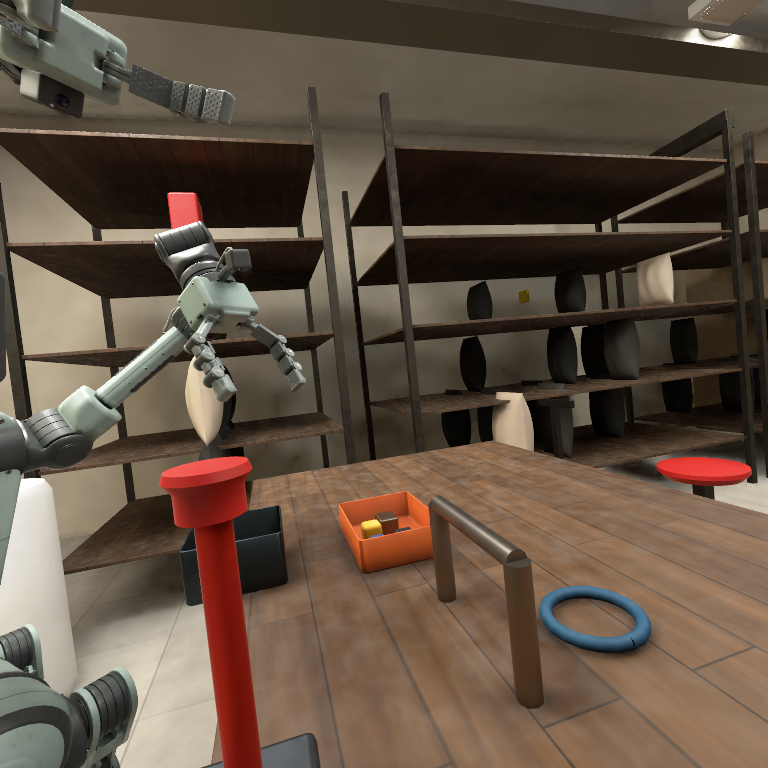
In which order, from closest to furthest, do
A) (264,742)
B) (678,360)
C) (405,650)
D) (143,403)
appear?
(264,742) < (405,650) < (143,403) < (678,360)

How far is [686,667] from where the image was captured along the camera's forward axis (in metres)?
0.435

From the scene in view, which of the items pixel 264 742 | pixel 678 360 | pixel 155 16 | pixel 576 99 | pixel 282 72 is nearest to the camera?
pixel 264 742

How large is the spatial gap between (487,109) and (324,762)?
15.529 ft

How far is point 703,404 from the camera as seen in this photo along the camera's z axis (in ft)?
16.241

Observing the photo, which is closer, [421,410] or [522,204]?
[421,410]

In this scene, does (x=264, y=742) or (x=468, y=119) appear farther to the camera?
(x=468, y=119)

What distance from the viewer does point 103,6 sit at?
2.143 m

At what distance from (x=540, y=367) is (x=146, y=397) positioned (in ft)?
12.934

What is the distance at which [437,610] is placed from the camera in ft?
1.905

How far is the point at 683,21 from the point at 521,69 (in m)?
1.148

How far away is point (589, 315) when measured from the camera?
2823 mm

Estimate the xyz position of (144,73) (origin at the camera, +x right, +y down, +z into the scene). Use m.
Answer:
(-0.205, -0.266, 0.358)

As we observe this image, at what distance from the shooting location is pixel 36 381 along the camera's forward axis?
3381 millimetres

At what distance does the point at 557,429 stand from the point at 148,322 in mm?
3346

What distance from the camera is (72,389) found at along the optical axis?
11.313 ft

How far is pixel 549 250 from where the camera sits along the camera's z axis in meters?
2.968

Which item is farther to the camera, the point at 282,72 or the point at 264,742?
the point at 282,72

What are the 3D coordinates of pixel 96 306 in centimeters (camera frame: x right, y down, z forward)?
(-240.4, -64.8, 348.9)

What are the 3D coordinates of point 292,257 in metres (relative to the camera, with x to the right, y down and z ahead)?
(-0.543, -0.750, 2.474)

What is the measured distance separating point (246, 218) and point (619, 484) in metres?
3.000

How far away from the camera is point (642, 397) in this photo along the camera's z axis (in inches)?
197.99

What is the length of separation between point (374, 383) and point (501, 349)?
1.463 meters
